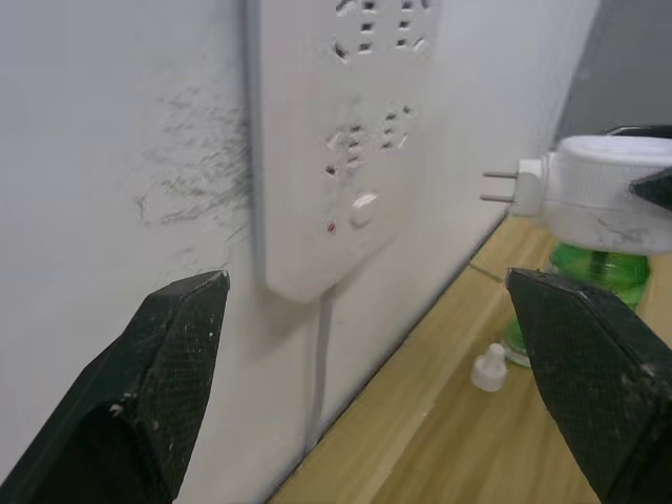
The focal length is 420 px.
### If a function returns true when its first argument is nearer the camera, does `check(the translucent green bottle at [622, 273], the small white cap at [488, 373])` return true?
yes

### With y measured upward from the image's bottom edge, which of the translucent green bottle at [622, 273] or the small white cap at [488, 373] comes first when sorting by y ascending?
the small white cap

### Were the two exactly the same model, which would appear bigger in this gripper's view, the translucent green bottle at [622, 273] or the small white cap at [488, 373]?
the translucent green bottle

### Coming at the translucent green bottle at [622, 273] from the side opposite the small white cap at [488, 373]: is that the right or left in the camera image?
right

